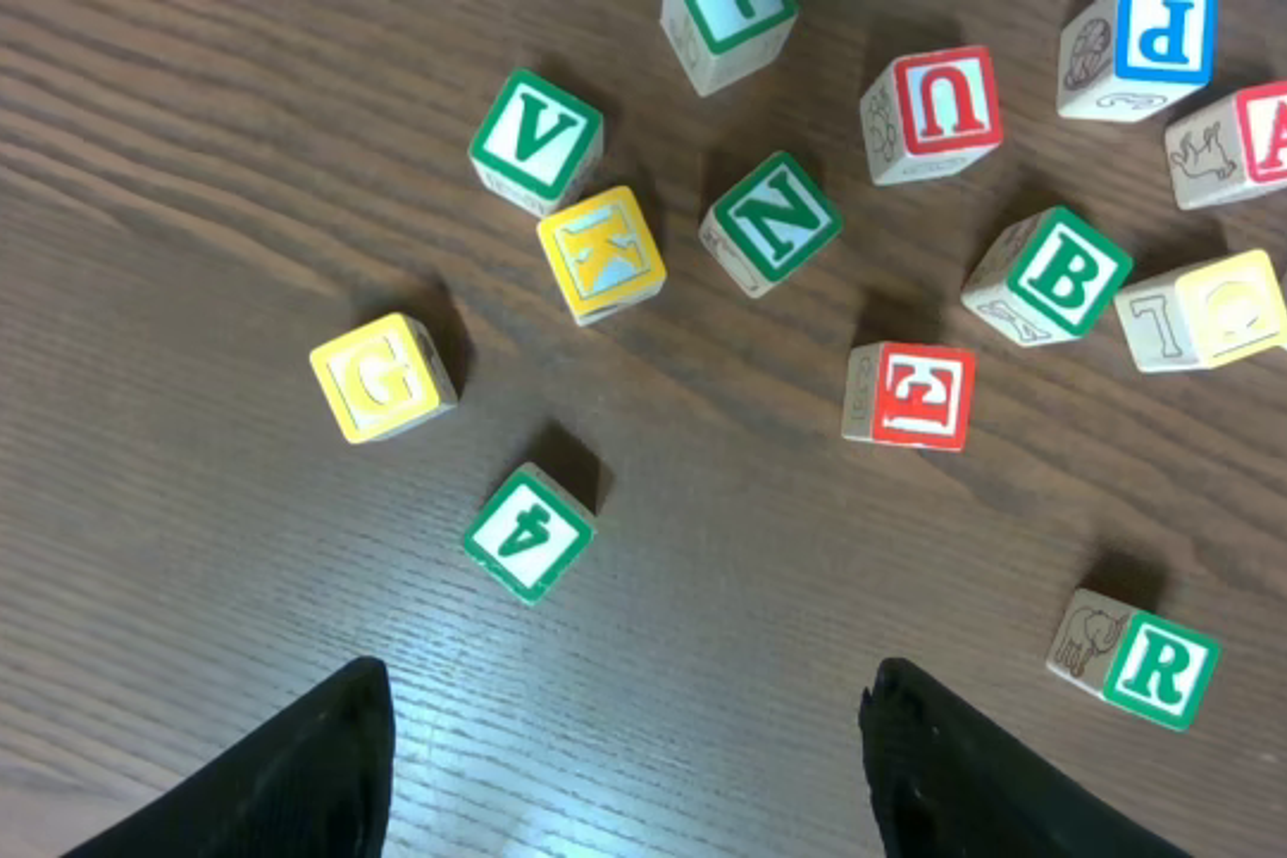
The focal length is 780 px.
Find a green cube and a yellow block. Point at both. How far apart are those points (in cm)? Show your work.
Green cube: pixel (530, 535), depth ≈ 22.8 cm
Yellow block: pixel (1228, 289), depth ≈ 23.2 cm
Gap in the image plane ≈ 22.3 cm
Depth gap = 23.2 - 22.8 = 0.4 cm
Total distance = √(gap in the image plane² + depth gap²) = √(22.3² + 0.4²) = 22.3 cm
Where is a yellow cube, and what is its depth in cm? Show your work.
Pixel: (599, 241)
Opposite edges: (580, 202), (625, 305)
Size in pixels = √((625 - 580)² + (305 - 202)²) = 112 px
Real size ≈ 3.2 cm
Distance from the camera = focal length × real size / size in pixels = 780 × 3.2 / 112 = 22.3 cm
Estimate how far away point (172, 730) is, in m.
0.256
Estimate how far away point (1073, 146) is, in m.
0.260
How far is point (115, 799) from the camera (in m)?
0.256
